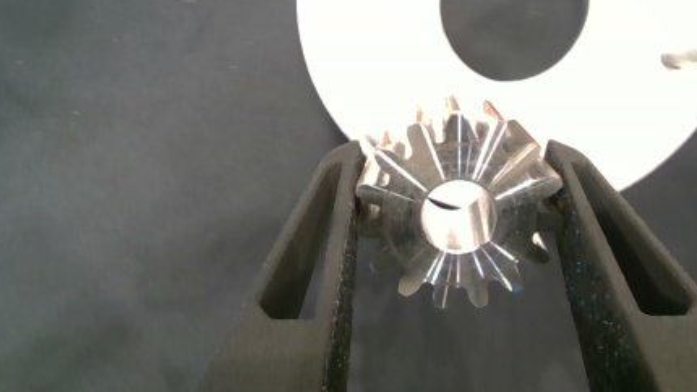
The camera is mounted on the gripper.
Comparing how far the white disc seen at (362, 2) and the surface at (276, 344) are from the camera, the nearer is the surface at (276, 344).
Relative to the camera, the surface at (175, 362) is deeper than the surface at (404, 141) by 10.5 centimeters.
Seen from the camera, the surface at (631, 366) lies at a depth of 7.1 centimeters.
